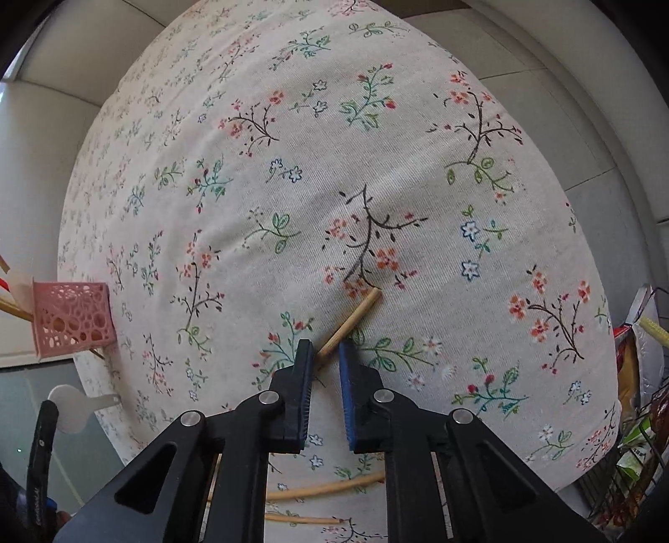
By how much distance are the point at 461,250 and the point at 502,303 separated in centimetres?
3.3

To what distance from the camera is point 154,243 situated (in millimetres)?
176

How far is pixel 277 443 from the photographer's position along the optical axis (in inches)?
2.62

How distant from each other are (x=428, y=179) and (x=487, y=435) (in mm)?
110

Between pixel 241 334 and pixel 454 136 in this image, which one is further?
pixel 241 334

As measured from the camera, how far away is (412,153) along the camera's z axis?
0.368ft

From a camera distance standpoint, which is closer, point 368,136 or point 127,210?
point 368,136

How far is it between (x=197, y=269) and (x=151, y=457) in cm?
13.1

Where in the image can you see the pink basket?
(71, 319)

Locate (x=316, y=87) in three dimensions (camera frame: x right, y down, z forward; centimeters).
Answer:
(-0.7, -12.3, 12.8)

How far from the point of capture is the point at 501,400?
0.099 m

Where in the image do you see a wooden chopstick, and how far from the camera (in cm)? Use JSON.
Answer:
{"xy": [353, 319], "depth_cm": 12.2}

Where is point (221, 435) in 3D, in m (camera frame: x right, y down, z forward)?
(-0.033, 0.048, 0.065)

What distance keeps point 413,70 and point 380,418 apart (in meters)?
0.176

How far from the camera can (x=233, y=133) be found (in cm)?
14.8

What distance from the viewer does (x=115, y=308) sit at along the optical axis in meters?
0.204

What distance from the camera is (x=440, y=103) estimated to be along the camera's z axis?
0.340 ft

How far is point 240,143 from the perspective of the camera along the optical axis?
14.6 cm

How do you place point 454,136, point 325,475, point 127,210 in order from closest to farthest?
point 454,136
point 325,475
point 127,210
